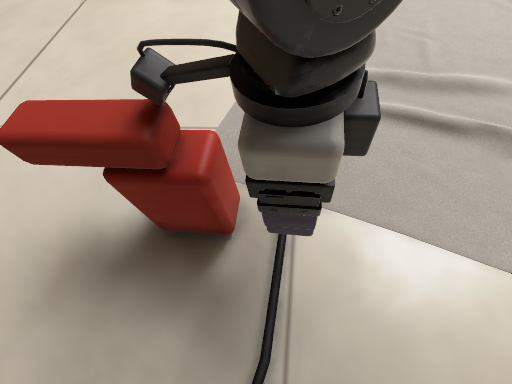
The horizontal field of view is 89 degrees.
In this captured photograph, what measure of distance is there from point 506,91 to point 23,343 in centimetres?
69.9

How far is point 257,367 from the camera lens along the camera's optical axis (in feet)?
0.804

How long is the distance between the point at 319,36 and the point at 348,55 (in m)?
0.026

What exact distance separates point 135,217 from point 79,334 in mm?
141

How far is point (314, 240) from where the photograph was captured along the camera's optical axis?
307 millimetres

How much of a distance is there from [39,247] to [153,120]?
11.33 inches

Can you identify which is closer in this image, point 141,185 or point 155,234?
point 141,185

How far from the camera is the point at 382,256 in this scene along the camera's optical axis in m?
0.289

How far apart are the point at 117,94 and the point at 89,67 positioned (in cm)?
13.1

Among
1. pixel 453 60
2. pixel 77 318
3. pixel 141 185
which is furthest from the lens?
pixel 453 60

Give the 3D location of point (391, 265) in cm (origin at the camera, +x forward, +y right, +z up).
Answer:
(28.3, 14.6, -7.9)

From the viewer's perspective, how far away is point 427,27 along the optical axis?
0.478 metres

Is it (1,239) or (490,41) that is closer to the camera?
(1,239)

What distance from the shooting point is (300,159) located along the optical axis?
130 mm

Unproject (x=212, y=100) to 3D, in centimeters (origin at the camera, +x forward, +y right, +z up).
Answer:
(45.1, -7.5, 15.7)

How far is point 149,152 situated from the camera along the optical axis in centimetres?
19.4

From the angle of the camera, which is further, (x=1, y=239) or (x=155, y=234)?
(x=1, y=239)

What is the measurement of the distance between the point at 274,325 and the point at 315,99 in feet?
0.741

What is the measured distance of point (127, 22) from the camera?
0.627 meters

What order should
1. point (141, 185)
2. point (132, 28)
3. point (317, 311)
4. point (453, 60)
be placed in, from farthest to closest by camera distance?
point (132, 28)
point (453, 60)
point (317, 311)
point (141, 185)

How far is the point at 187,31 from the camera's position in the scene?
1.884 feet

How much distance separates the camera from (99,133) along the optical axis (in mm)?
193

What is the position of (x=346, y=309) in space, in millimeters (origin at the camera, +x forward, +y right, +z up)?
(267, 92, -120)
